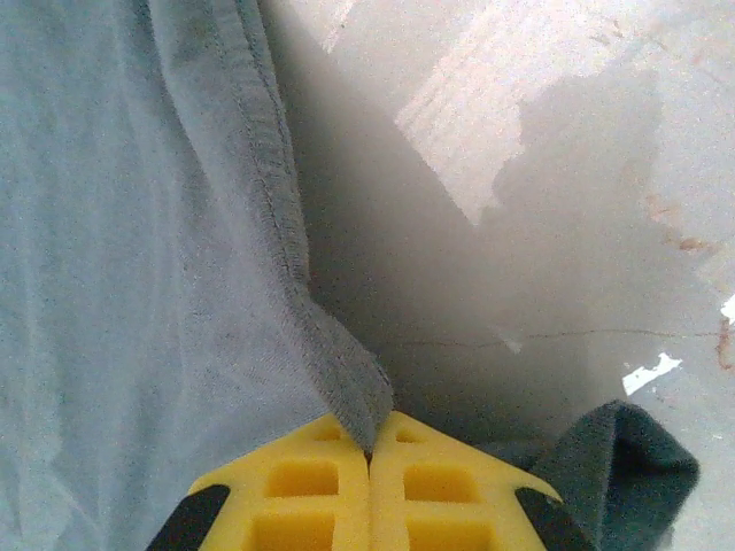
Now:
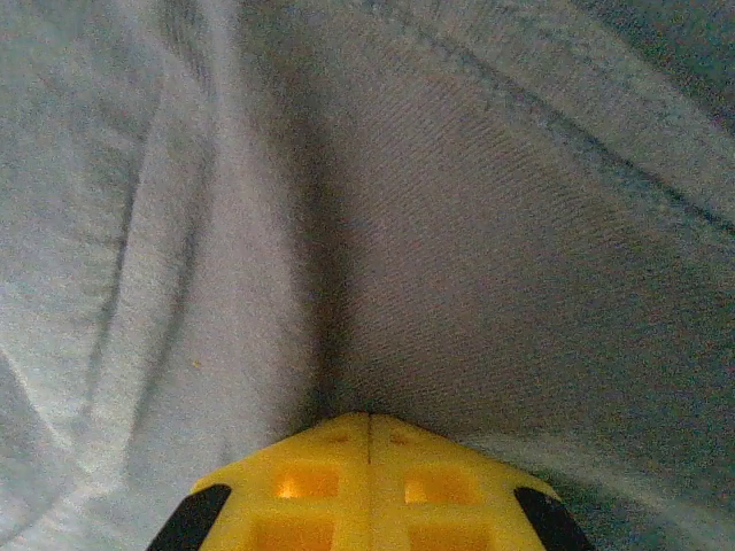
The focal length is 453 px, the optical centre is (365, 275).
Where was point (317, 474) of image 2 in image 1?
moved
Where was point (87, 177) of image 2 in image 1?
out of view
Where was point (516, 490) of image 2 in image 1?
on the gripper
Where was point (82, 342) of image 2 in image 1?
out of view
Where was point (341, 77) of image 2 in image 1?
out of view
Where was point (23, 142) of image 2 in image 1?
out of view
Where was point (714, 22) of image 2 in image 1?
out of view
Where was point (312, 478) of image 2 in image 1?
moved
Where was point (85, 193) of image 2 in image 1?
out of view
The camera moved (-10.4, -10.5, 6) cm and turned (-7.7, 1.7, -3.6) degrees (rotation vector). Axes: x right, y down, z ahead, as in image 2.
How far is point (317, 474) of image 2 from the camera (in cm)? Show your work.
In image 1: it moved, so can't triangulate
Estimated depth ≈ 7.2 cm
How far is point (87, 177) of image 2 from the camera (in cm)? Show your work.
In image 1: out of view, so can't triangulate
Estimated depth ≈ 9.9 cm
